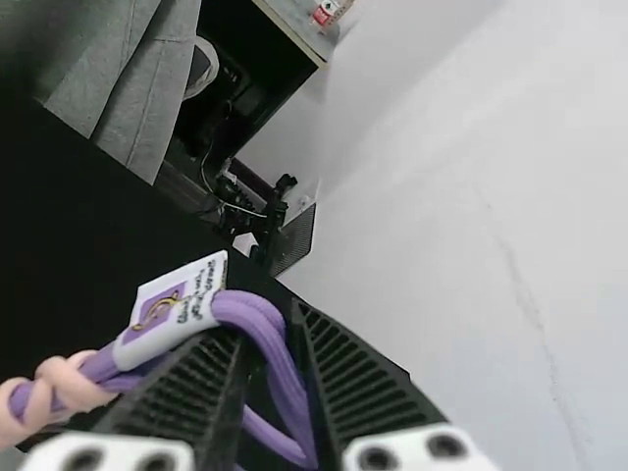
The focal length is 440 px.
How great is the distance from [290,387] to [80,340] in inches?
13.74

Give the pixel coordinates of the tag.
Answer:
(182,306)

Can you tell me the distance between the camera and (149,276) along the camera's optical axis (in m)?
0.473

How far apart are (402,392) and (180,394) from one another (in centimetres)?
4.5

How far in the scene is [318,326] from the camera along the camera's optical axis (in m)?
0.111

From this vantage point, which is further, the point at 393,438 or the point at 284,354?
the point at 284,354

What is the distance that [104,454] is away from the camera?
7.4 centimetres

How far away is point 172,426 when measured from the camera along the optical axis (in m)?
0.084

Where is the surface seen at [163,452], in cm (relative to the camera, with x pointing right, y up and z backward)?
(-2.7, -3.7, -7.7)

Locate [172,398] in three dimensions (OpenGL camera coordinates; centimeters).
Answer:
(-3.0, -3.3, -8.9)

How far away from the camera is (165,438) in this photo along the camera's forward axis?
8.3cm

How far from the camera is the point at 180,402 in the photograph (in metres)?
0.089

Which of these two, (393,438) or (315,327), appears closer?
(393,438)

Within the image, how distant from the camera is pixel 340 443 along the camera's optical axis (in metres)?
0.082

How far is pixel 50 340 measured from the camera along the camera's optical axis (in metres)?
0.373
